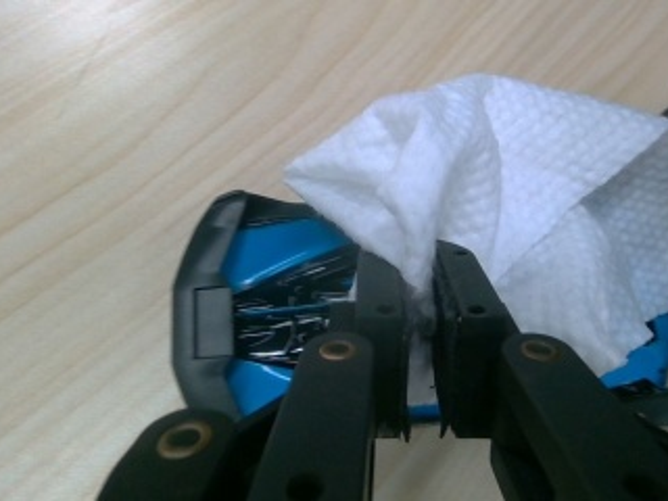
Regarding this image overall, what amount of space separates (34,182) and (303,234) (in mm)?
97

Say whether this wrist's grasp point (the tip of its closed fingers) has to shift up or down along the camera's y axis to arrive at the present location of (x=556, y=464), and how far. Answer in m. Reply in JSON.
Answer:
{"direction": "down", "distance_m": 0.017}

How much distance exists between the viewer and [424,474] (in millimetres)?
131

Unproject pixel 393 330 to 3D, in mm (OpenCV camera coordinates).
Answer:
(10, 13, 75)

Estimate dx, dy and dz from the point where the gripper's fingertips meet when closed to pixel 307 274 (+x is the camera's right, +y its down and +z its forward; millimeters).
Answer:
(-25, -1, 9)

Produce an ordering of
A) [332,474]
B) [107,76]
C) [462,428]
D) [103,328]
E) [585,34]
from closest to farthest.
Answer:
1. [332,474]
2. [462,428]
3. [103,328]
4. [107,76]
5. [585,34]

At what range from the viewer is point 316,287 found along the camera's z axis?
0.120 meters

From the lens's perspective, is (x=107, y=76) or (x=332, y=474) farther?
(x=107, y=76)

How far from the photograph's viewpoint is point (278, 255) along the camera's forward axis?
0.403 feet

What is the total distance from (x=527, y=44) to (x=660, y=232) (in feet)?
0.386

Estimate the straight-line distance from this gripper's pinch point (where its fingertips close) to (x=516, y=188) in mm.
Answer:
34

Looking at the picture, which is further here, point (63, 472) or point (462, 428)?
point (63, 472)

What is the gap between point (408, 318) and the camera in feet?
0.281

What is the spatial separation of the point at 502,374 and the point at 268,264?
7.1 centimetres

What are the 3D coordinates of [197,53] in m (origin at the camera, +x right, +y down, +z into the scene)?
(-0.053, -0.077, 0.181)

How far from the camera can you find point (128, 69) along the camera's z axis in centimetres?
17.5

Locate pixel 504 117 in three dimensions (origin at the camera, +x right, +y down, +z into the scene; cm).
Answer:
(3.9, -3.0, 10.0)

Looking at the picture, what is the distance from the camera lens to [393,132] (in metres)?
0.097

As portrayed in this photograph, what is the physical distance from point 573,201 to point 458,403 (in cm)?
5.4

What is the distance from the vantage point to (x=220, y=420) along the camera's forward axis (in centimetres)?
6.0

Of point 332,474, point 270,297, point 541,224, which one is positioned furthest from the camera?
point 270,297

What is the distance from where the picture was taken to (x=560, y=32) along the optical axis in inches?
7.85

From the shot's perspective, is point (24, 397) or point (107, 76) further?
point (107, 76)

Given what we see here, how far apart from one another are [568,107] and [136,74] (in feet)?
0.498

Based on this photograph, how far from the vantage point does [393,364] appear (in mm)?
76

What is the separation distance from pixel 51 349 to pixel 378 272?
0.107m

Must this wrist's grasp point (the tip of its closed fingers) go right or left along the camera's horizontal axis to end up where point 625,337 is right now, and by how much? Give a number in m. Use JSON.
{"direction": "right", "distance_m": 0.045}
